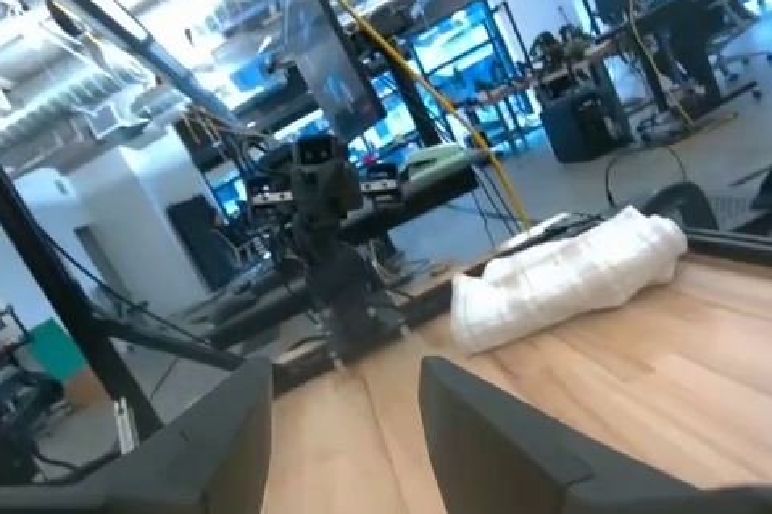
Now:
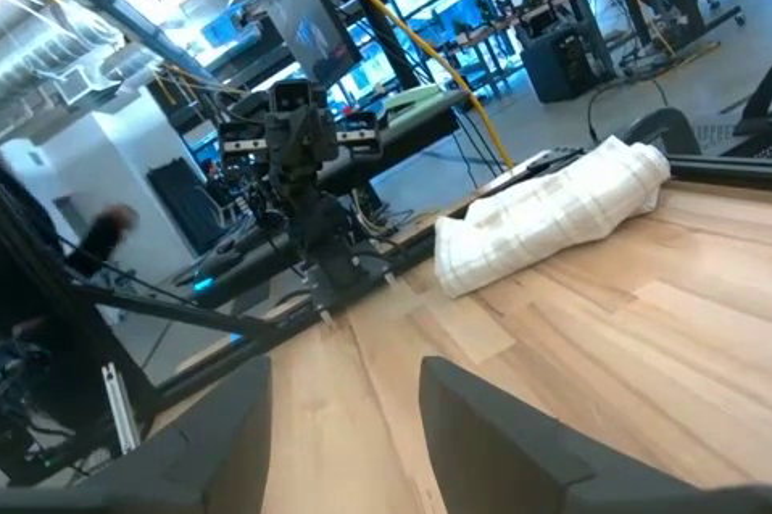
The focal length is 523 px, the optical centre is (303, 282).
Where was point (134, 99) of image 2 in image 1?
[160, 136]
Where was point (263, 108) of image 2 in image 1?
[288, 160]
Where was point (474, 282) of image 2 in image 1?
[490, 341]
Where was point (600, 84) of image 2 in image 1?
[618, 148]
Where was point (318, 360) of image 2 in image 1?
[329, 409]
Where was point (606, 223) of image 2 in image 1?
[623, 291]
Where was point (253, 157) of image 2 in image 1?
[279, 208]
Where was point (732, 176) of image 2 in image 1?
[749, 253]
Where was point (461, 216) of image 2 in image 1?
[478, 274]
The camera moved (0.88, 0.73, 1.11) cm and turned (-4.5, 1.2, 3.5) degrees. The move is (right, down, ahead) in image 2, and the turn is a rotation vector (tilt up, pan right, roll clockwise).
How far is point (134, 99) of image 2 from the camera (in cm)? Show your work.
Match in image 1: (160, 136)
Lens distortion: small
Corrected for the turn = (160, 136) rotated by (4.5, -1.2, -3.5) degrees = (134, 99)
Parallax in x = 134 - 134 = 0 px, too small to triangulate
Estimated depth ≈ 480.4 cm
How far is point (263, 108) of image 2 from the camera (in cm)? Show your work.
Match in image 1: (288, 160)
Lens distortion: small
Corrected for the turn = (288, 160) rotated by (4.5, -1.2, -3.5) degrees = (268, 117)
Parallax in y = 117 - 108 = 9 px, too small to triangulate
Estimated depth ≈ 64.1 cm
